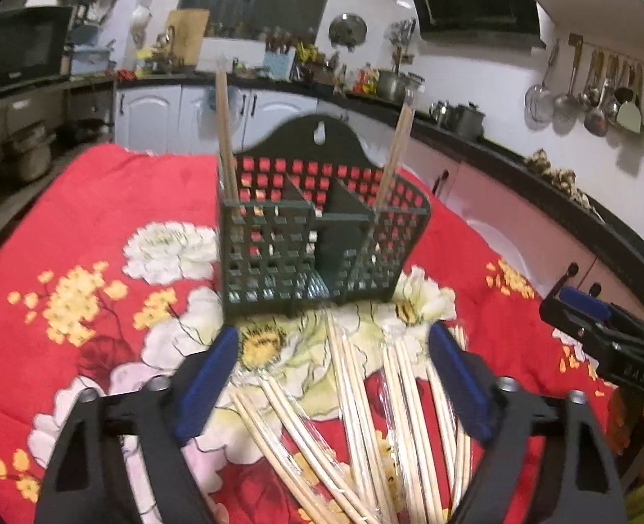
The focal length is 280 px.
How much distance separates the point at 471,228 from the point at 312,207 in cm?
43.8

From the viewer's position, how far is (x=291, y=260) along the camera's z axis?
0.679ft

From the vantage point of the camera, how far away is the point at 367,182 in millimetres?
271

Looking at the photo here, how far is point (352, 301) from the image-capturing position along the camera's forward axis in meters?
0.262

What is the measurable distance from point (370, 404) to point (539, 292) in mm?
409

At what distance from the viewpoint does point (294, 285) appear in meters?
0.223

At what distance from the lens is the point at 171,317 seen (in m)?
0.197

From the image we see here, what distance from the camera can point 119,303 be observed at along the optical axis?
0.627 feet

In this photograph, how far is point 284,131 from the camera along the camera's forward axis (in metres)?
0.211

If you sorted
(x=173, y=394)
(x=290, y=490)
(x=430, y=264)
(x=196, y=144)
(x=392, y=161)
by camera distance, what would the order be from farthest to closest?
1. (x=196, y=144)
2. (x=430, y=264)
3. (x=392, y=161)
4. (x=290, y=490)
5. (x=173, y=394)

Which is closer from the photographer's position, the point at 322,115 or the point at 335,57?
the point at 322,115

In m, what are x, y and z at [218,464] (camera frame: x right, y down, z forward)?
(-0.061, 0.117, 0.121)

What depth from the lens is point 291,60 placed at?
1.651m

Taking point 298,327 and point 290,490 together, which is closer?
point 290,490

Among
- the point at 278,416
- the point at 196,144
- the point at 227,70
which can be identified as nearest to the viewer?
the point at 278,416

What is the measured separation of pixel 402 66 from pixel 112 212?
78.05 inches

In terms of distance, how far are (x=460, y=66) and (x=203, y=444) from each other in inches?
66.44

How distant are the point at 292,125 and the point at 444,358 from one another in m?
0.203

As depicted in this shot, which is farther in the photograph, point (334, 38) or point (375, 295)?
point (334, 38)

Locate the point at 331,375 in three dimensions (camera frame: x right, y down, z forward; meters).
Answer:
(0.006, 0.084, 0.195)

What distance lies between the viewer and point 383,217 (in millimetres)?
214

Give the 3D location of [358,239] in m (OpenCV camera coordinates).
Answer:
(0.029, -0.018, 0.219)

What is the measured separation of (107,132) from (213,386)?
1.716 m
